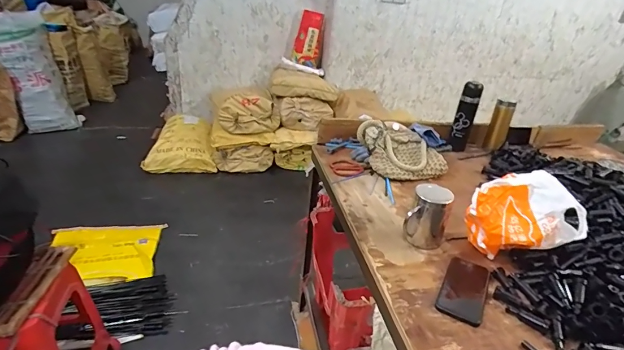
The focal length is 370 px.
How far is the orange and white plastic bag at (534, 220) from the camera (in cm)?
74.1
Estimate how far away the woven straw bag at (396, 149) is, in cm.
110.4
